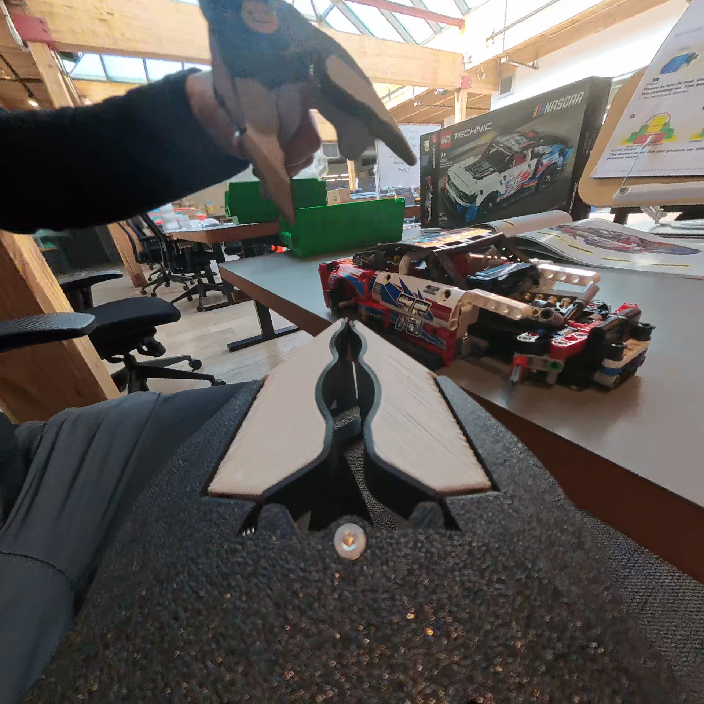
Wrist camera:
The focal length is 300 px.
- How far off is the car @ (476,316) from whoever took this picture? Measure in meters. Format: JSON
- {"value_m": 0.191}
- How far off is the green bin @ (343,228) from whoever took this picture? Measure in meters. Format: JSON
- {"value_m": 0.688}
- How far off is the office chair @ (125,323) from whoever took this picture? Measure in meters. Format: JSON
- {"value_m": 1.133}
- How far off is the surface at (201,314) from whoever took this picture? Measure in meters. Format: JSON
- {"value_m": 2.813}
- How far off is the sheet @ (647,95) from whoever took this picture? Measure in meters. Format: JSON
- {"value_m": 0.489}
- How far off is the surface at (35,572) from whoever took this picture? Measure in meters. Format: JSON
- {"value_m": 0.220}
